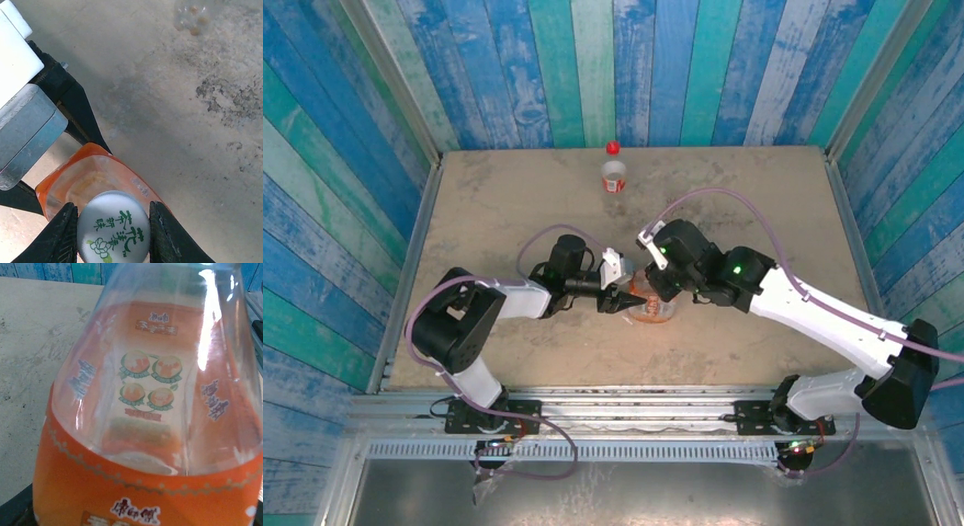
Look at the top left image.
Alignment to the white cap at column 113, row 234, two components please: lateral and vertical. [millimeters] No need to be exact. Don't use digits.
left zero millimetres, down four millimetres
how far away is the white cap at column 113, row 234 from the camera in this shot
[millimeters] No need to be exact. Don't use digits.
ninety-two millimetres
